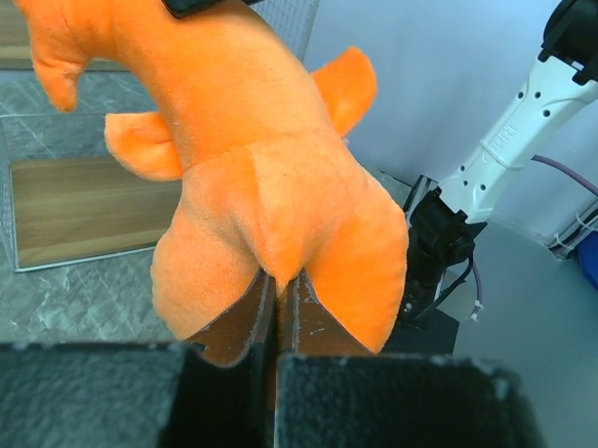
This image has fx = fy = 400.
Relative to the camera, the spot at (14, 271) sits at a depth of 45.0 cm.
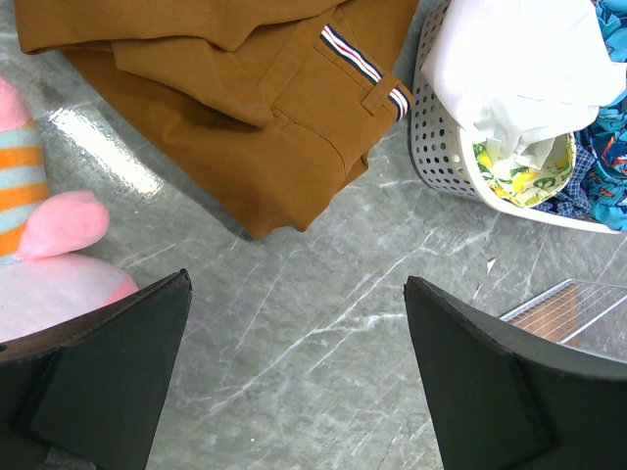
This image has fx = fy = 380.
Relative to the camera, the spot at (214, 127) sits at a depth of 22.2 cm.
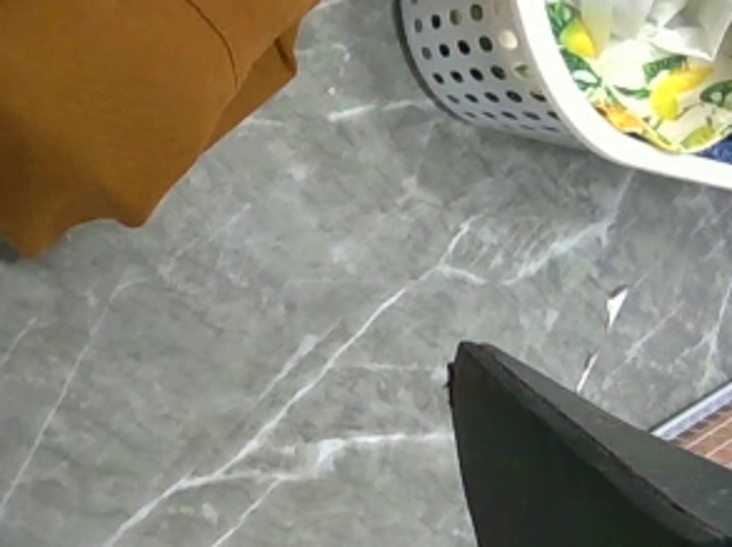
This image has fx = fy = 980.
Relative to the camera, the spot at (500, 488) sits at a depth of 12.8 cm.
